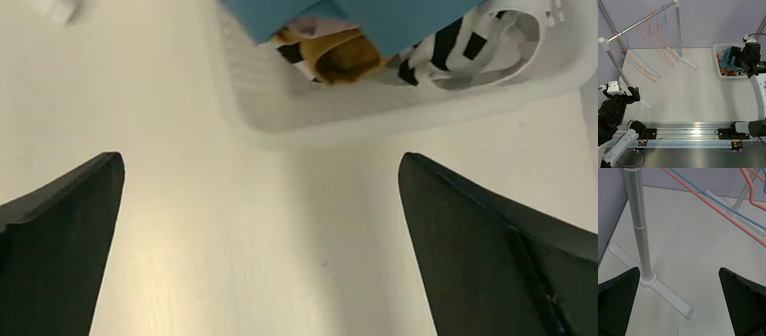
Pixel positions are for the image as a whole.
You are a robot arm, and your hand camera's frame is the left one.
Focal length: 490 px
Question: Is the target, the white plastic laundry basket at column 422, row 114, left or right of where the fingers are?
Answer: Right

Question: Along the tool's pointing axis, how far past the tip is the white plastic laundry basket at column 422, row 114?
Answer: 12.7 centimeters

